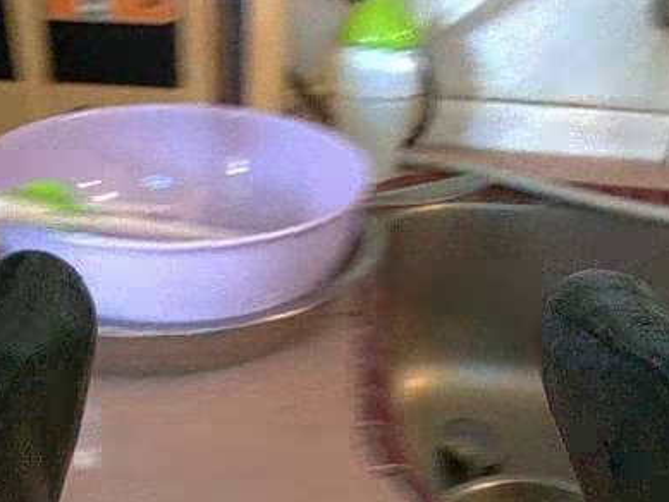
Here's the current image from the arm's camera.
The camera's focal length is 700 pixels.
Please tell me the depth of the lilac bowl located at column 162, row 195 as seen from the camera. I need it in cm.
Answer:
29.1cm
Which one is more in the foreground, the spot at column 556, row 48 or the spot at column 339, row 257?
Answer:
the spot at column 339, row 257
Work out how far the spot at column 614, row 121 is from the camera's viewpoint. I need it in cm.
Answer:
53.6cm
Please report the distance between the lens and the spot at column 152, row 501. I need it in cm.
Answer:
18.9cm
